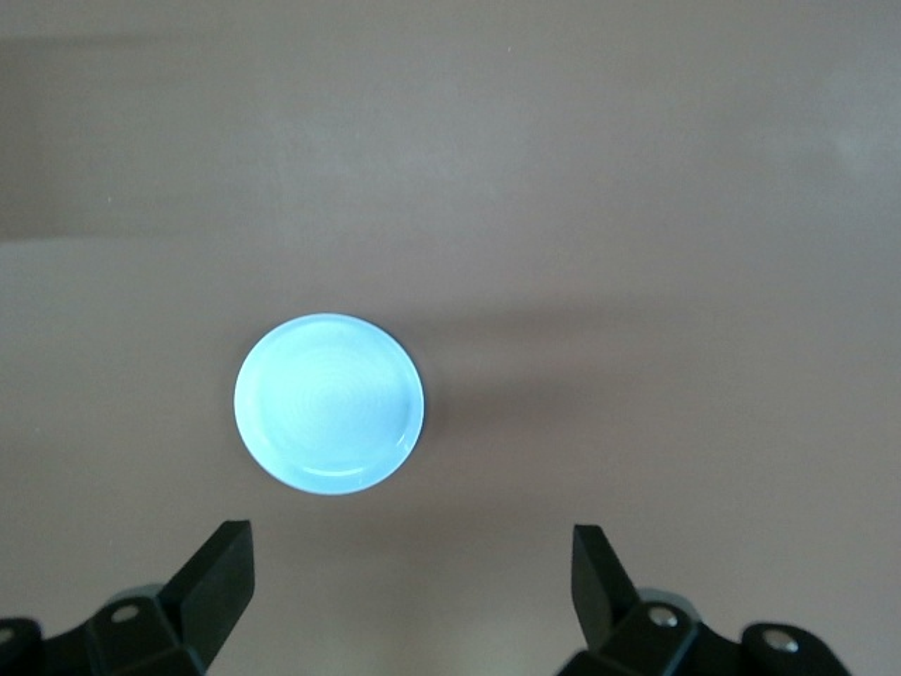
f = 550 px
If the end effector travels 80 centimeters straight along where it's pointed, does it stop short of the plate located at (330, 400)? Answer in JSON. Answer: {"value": false}
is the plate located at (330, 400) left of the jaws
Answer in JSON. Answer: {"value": true}
